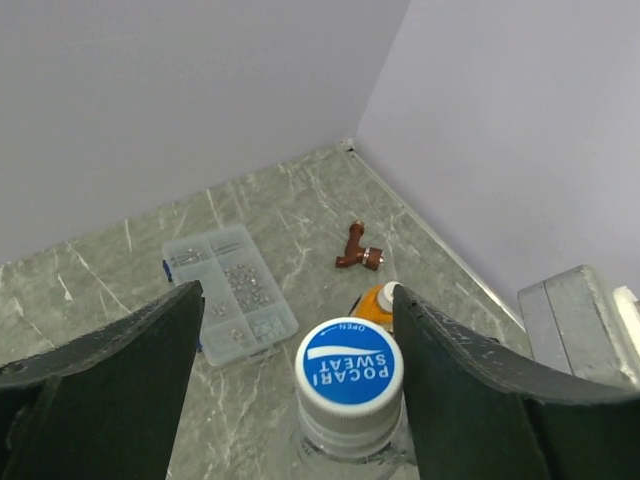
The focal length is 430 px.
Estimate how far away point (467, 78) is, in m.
0.733
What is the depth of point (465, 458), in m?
0.075
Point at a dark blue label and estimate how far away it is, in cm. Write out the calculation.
Position in the image: (349, 360)
Edges: (319, 333), (379, 393)
Span in the image = √((379 - 319)² + (393 - 333)²) = 85 px
Physical span ≈ 2.3 cm
Depth = focal length · physical span / span in the image = 430 · 2.3 / 85 = 11.6 cm
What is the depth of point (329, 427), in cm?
11.2
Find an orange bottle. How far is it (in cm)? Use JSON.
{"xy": [373, 305], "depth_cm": 49.2}
